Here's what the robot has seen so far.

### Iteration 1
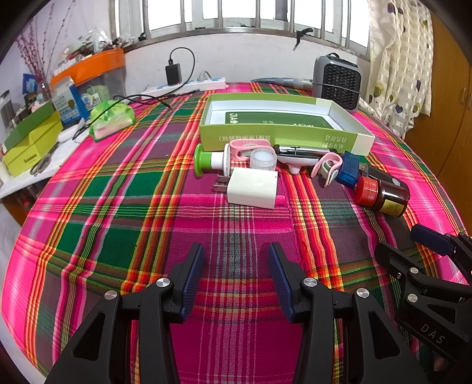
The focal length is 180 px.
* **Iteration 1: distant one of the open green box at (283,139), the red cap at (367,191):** the open green box

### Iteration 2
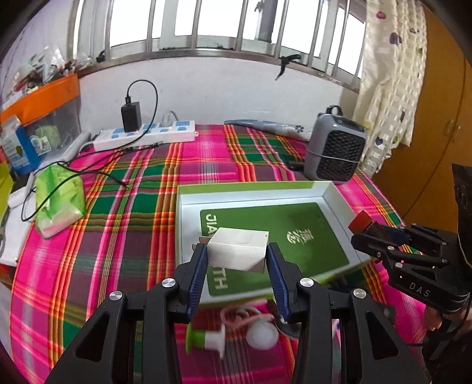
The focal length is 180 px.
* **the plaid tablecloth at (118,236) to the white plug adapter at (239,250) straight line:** 0.172 m
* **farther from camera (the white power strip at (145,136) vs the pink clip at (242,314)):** the white power strip
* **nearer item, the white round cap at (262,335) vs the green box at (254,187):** the white round cap

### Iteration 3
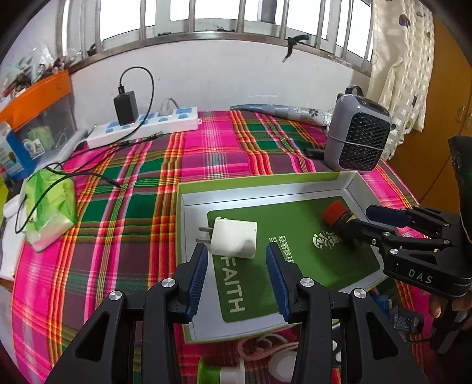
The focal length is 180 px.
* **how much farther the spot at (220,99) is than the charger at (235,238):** 0.337 m
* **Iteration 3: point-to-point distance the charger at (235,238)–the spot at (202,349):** 0.101 m
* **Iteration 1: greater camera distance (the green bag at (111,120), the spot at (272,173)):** the green bag at (111,120)
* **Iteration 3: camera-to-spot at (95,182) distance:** 0.223 m
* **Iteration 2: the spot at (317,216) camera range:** 0.258 m
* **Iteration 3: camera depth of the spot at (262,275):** 0.153 m
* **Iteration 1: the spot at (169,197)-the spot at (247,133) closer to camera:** the spot at (169,197)
